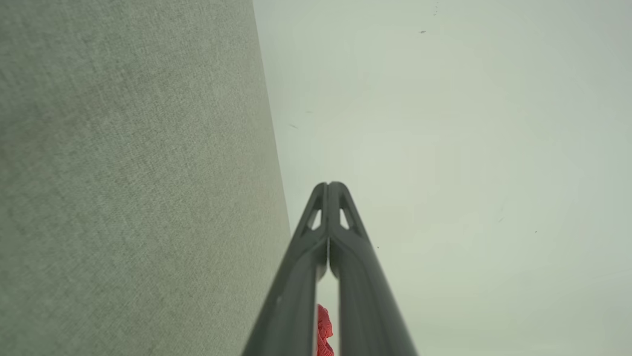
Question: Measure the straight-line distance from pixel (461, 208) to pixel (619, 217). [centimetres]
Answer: 30.3cm

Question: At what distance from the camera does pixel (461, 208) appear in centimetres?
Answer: 59.6cm

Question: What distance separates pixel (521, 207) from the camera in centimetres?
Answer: 56.9cm

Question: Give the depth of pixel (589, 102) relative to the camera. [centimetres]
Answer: 45.8cm

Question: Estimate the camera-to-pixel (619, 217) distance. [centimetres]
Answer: 53.9cm

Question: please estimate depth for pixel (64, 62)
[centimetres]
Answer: 14.3cm

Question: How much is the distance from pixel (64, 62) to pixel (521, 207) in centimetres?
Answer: 69.1cm

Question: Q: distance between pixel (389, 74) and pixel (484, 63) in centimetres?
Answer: 15.4cm

